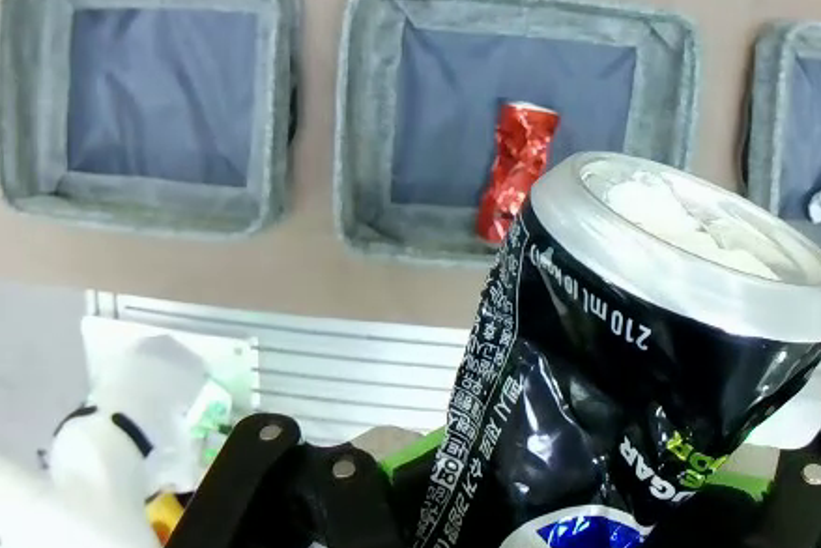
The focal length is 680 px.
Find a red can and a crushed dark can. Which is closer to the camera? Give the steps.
Red can: pixel (528, 126), depth ≈ 55.6 cm
Crushed dark can: pixel (657, 313), depth ≈ 8.5 cm
Depths: 8.5 < 55.6
Closer: crushed dark can
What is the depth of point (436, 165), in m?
0.602
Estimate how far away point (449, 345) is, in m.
0.794
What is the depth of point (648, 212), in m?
0.101
